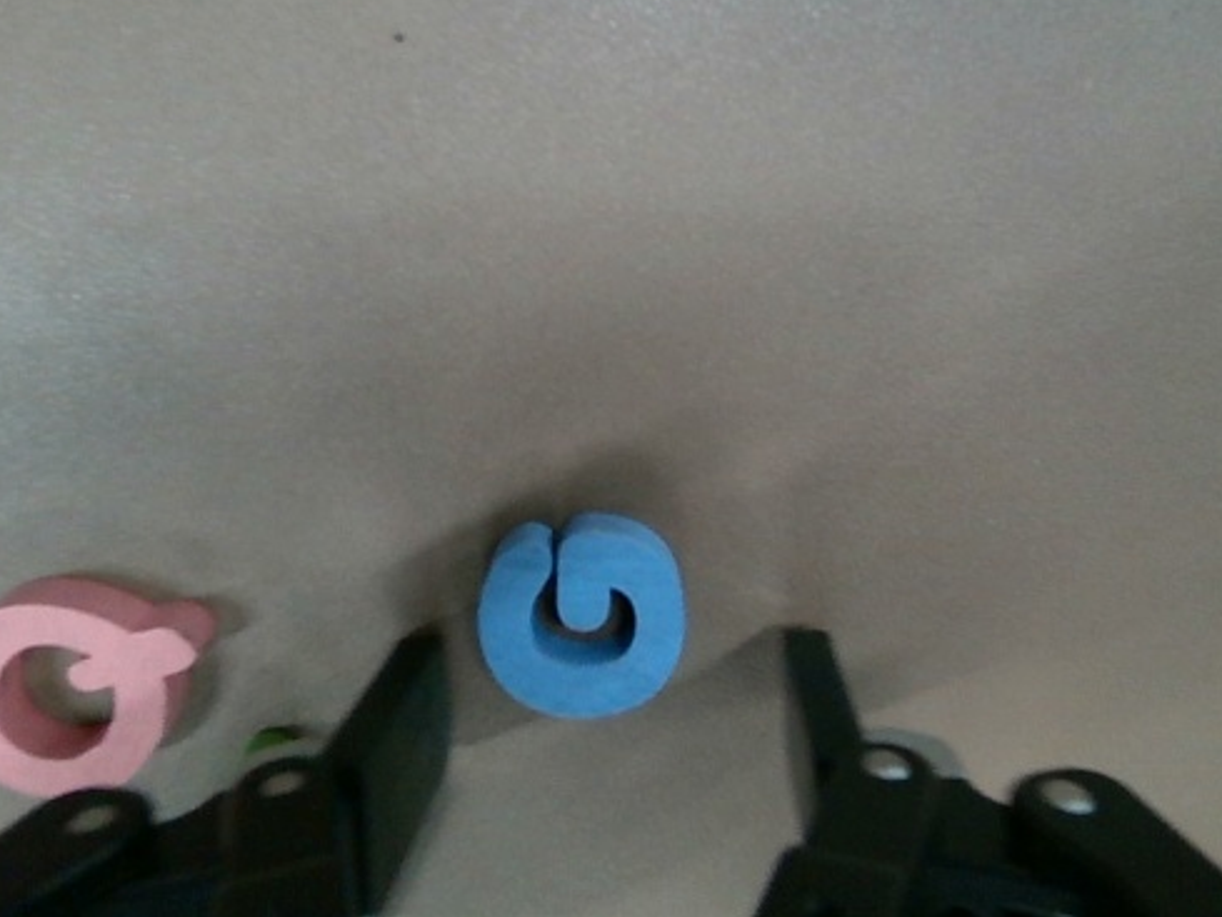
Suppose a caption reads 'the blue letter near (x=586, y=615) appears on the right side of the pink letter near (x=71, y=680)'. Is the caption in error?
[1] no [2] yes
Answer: [1]
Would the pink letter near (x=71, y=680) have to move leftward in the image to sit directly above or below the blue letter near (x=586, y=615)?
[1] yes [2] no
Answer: [2]
